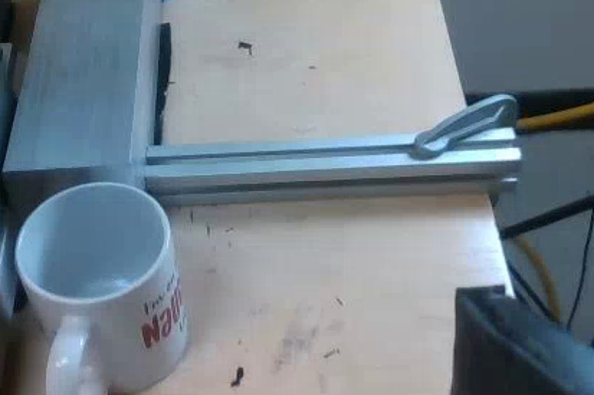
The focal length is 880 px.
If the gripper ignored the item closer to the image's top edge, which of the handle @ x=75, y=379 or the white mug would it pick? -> the handle
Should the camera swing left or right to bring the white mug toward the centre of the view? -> left
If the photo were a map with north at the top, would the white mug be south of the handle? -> no
